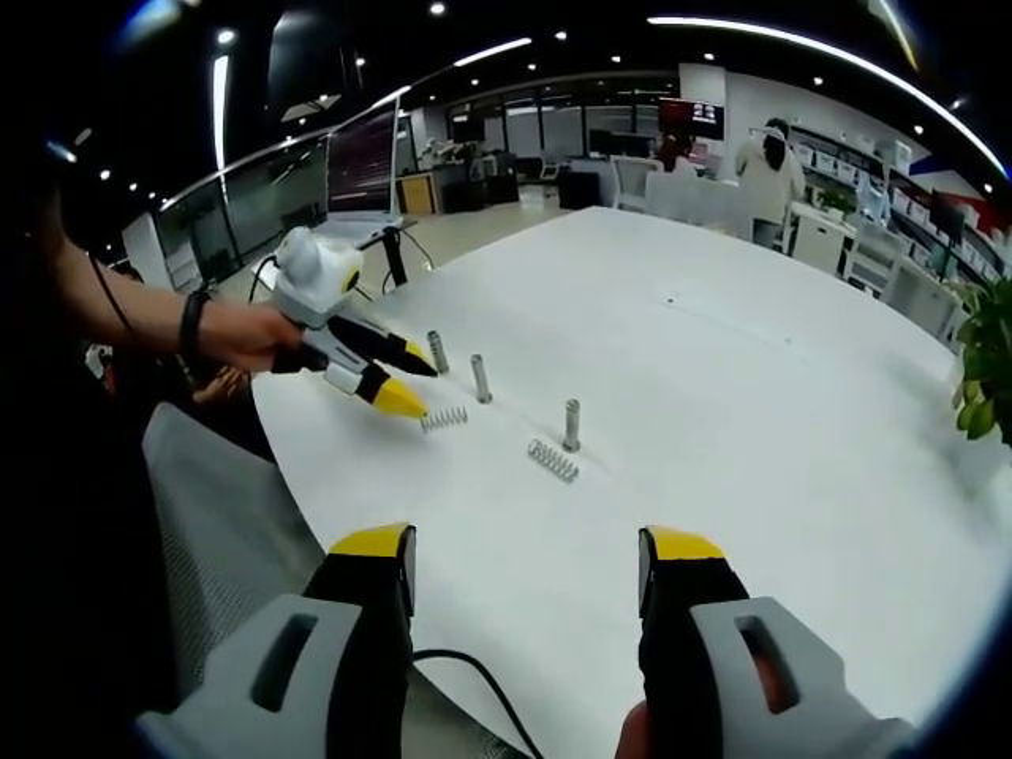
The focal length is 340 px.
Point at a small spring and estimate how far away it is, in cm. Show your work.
Pixel: (539, 451)
Opposite edges: (529, 444), (575, 476)
Size in pixels = √((575 - 529)² + (476 - 444)²) = 56 px
Physical size ≈ 5.4 cm
Distance = focal length · physical size / size in pixels = 340 · 5.4 / 56 = 32.8 cm
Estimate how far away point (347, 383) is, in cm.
25.9
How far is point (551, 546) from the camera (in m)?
0.243
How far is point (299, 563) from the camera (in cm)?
24.5
